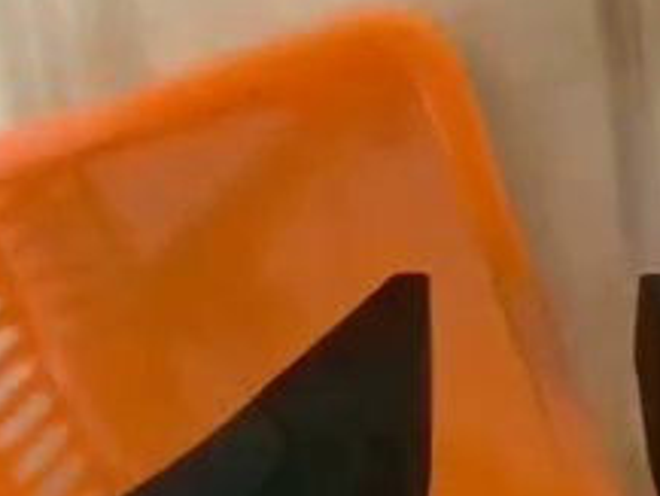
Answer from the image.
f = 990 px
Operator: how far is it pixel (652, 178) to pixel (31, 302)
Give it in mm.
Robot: Approximately 108 mm
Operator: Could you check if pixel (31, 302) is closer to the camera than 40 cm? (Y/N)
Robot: Y
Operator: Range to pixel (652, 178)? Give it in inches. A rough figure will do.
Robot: Approximately 6 in
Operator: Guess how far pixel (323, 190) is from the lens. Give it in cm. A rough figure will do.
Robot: Approximately 16 cm
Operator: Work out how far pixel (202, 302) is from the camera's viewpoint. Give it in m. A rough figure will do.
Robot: Approximately 0.18 m
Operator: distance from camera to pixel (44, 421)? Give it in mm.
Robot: Approximately 181 mm
